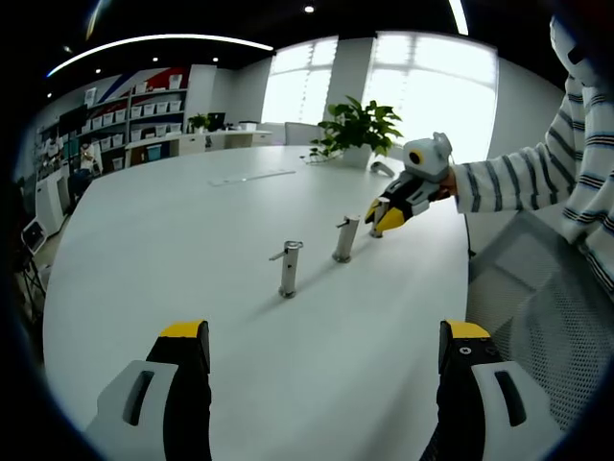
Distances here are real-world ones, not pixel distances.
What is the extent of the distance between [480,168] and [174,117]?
5.397m

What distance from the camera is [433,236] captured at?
400 mm

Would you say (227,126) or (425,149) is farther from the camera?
(227,126)

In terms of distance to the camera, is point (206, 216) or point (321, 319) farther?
point (206, 216)

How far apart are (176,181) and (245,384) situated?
1.850ft

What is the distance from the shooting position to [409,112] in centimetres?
206.4

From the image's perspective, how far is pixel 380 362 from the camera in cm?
15.2

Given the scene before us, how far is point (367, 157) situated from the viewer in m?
0.928

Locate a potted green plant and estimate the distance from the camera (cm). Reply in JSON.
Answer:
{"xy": [360, 126], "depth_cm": 85.9}

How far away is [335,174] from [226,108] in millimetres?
5439

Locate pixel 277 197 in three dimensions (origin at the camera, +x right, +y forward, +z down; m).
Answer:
(-0.095, 0.442, -0.086)

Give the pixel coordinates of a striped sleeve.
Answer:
(518, 183)

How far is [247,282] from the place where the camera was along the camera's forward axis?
213 mm

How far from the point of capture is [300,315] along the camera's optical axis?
0.621 feet

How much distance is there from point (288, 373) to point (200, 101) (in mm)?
5661

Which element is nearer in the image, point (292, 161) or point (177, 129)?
point (292, 161)

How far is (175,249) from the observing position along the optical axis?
232mm

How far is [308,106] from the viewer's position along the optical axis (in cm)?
301.4

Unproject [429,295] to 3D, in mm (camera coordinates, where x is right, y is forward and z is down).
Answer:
(146, 238, 80)
